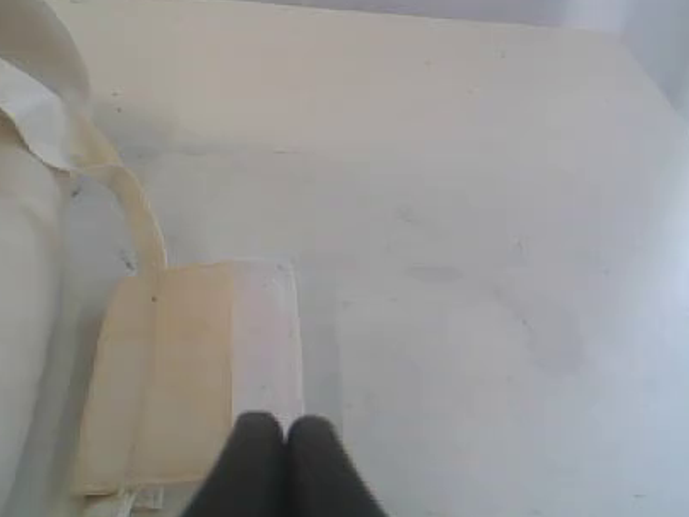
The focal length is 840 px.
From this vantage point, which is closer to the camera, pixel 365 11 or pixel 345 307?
pixel 345 307

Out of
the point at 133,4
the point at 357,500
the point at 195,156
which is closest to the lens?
the point at 357,500

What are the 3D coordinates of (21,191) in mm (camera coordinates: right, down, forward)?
(-134, -28, 342)

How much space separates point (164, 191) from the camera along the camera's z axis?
45.4 cm

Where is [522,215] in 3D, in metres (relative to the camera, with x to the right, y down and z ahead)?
(0.098, -0.024, 0.472)

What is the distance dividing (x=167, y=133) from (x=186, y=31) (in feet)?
0.52

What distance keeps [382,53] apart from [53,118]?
1.054ft

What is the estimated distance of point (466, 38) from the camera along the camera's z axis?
2.218 ft

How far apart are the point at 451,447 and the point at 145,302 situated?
0.14 m

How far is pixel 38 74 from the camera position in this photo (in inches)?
14.87

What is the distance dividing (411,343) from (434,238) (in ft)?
0.28

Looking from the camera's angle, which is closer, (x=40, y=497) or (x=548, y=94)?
(x=40, y=497)

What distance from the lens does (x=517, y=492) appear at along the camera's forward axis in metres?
0.32

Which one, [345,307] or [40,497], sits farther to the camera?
[345,307]

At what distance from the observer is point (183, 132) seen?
0.51 metres

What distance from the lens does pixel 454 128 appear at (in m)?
0.55

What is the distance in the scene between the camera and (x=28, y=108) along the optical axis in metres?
0.36

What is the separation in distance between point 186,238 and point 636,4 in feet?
1.66

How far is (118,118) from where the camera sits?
20.26 inches

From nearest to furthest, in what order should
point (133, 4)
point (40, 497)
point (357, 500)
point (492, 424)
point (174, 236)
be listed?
point (357, 500) < point (40, 497) < point (492, 424) < point (174, 236) < point (133, 4)

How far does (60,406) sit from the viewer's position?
12.72 inches

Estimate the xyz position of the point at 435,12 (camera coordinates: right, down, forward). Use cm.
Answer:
(8.1, -22.0, 76.0)

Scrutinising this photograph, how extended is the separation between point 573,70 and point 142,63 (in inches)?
12.52
